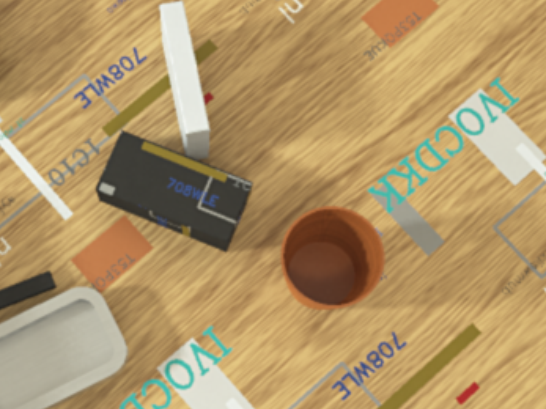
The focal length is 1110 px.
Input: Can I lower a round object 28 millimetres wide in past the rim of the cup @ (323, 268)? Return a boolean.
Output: true
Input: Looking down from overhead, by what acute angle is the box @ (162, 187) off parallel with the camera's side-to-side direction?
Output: 22 degrees
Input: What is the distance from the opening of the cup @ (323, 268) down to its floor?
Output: 51 millimetres
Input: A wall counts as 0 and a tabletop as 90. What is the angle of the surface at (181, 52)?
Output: 90 degrees
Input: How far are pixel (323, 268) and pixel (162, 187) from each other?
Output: 100 millimetres
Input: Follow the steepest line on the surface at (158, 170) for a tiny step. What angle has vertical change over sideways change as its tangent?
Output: 0 degrees
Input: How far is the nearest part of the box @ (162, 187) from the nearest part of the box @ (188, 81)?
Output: 4 millimetres
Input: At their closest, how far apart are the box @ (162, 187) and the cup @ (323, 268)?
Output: 30 millimetres
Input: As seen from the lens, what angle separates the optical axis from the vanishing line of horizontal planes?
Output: 76 degrees
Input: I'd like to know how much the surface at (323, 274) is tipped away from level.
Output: 0 degrees
